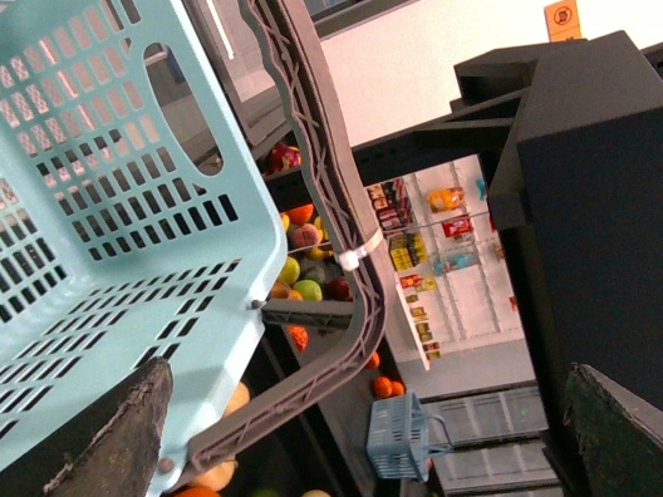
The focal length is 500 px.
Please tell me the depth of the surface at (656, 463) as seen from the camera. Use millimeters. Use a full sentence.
Looking through the camera, the surface at (656, 463) is about 76 mm away.
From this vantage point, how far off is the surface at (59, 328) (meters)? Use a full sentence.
The surface at (59, 328) appears at a camera distance of 0.376 m.
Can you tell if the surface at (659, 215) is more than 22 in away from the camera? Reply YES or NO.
NO.
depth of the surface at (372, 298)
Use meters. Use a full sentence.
The surface at (372, 298) has a depth from the camera of 0.234 m.
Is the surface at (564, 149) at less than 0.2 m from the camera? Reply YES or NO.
NO.
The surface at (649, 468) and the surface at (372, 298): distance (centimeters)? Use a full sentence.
The distance of the surface at (649, 468) from the surface at (372, 298) is about 16.0 cm.
